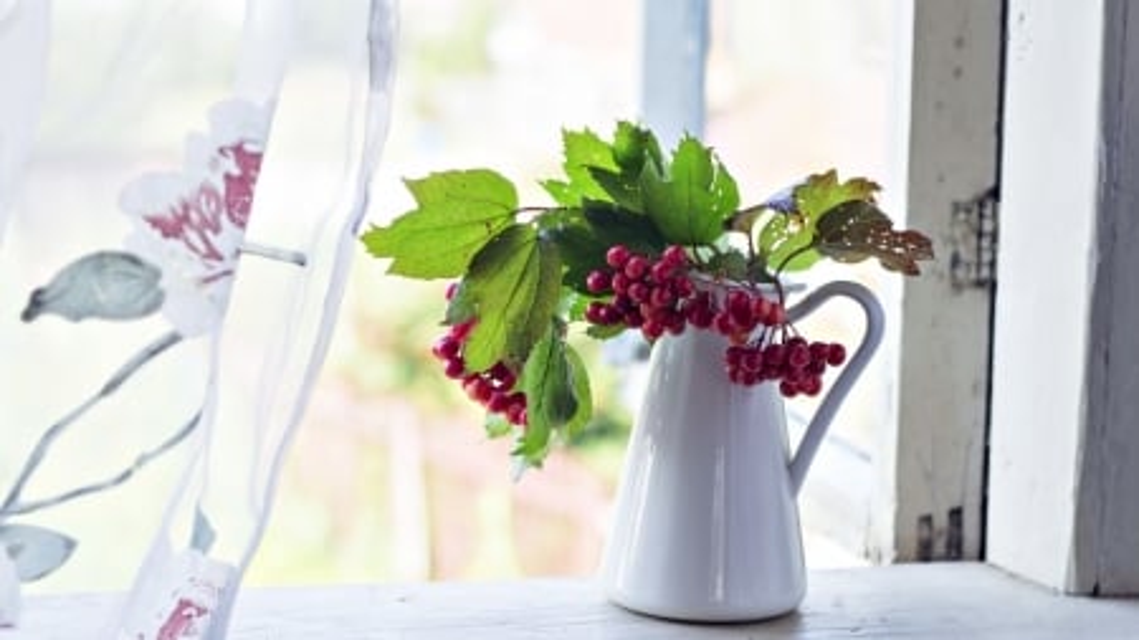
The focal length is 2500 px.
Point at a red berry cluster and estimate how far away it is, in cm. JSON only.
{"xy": [702, 309], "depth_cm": 144.6}
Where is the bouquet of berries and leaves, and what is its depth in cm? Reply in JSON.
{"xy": [626, 269], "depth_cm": 142.4}
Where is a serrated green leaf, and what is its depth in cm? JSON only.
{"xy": [446, 223], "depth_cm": 143.8}
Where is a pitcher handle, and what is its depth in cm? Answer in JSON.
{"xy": [844, 375], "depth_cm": 151.1}
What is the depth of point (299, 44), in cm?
127.0
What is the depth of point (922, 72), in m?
1.62
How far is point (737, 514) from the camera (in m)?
1.47
